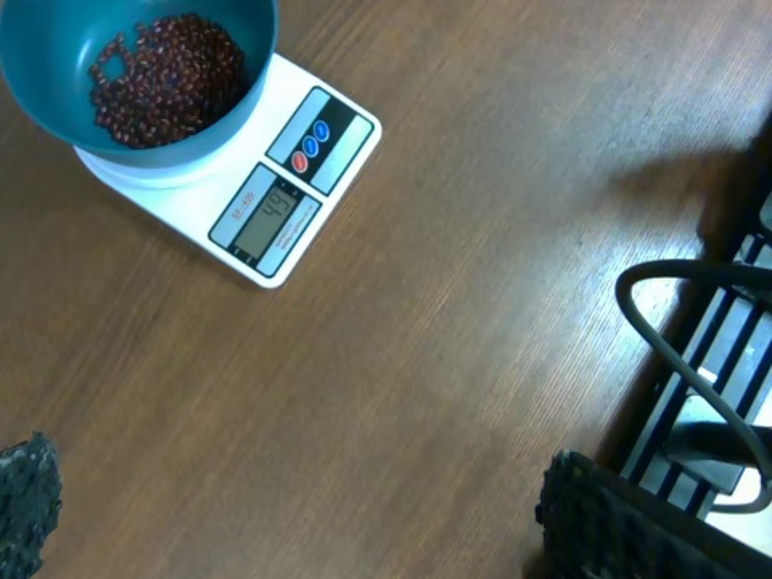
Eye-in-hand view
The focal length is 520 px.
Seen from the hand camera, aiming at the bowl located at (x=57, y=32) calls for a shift up.
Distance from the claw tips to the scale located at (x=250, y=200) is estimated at 30.1 cm.
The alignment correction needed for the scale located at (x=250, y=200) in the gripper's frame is 4.3 cm to the left and 3.5 cm down.
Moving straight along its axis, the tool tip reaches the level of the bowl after 31.9 cm.
